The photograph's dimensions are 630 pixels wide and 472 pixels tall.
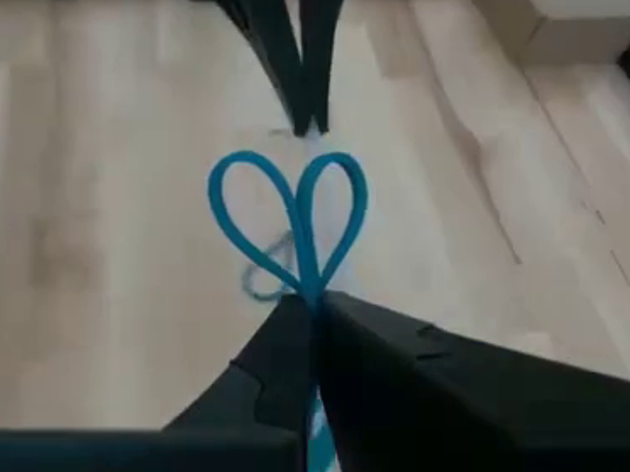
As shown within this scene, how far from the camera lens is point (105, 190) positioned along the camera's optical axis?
0.354 meters

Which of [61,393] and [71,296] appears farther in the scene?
[71,296]

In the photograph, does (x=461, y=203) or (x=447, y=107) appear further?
(x=447, y=107)

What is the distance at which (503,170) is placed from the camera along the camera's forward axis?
1.409ft

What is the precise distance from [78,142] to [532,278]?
324 millimetres

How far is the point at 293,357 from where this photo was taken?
0.077m

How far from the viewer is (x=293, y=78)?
166mm

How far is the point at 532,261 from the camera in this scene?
1.280 ft

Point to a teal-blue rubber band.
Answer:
(288, 220)

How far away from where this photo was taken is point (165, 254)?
339 mm

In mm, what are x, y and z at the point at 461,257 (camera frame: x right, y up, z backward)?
(96, -14, -380)

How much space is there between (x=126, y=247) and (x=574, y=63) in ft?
1.385

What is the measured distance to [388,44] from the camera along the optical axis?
18.99 inches

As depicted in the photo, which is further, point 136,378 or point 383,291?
point 383,291

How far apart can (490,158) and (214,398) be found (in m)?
0.403

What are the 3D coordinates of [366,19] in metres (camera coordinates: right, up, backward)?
(0.045, 0.195, -0.495)

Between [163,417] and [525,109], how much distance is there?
37.1 centimetres

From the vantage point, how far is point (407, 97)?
452 millimetres
